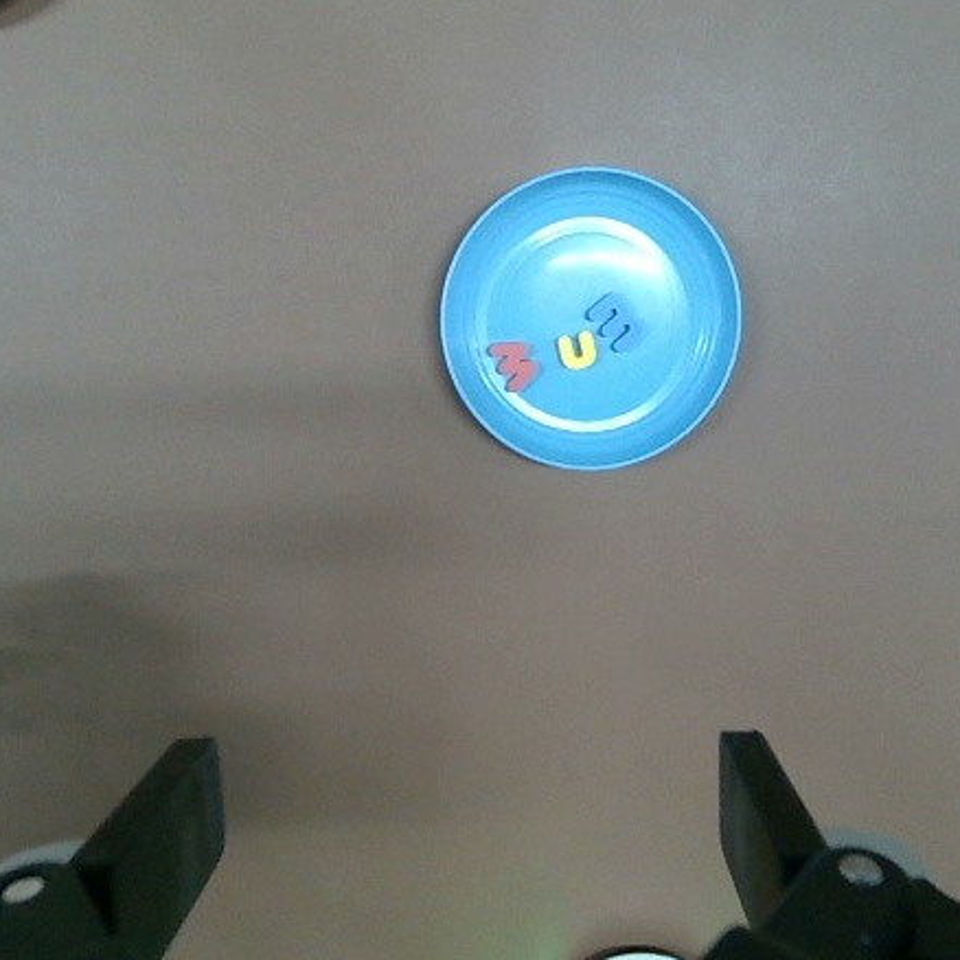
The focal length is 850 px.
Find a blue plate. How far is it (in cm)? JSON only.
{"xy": [590, 301], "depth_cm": 57.1}
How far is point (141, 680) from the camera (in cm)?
62.7
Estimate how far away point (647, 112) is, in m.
0.554
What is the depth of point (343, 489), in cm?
60.0
